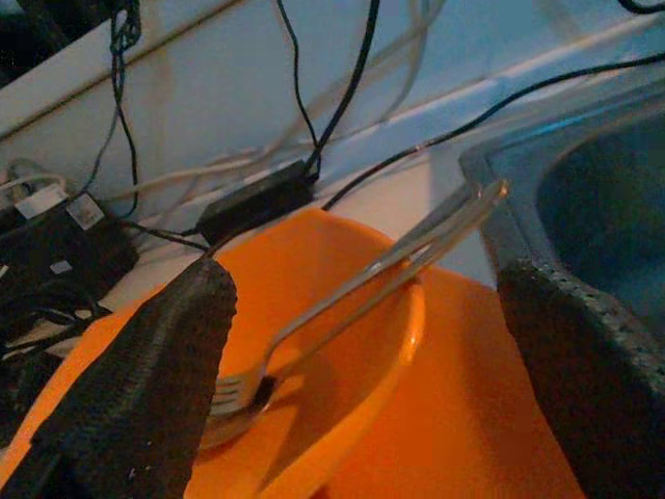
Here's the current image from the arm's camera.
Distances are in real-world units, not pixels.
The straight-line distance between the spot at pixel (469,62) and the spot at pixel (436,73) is 3.0 cm.
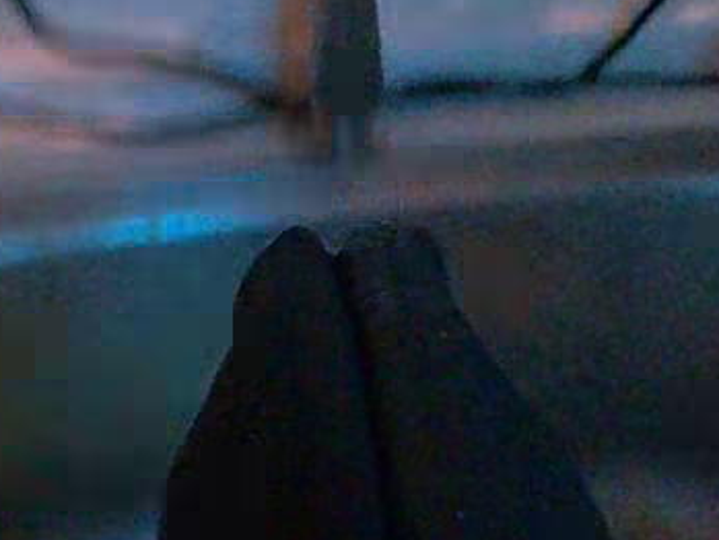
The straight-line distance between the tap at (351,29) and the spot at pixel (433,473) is 27.3 cm.
